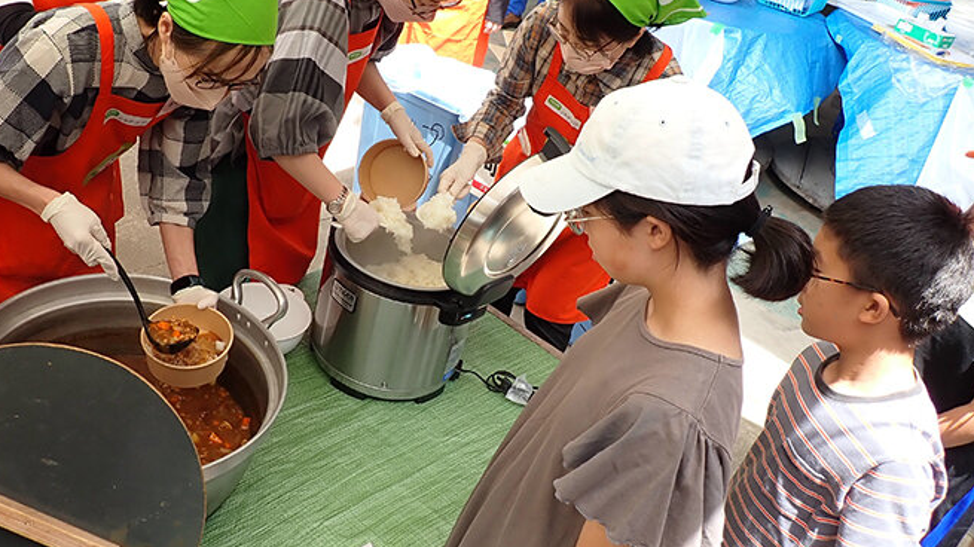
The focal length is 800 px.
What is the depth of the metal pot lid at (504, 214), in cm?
155.6
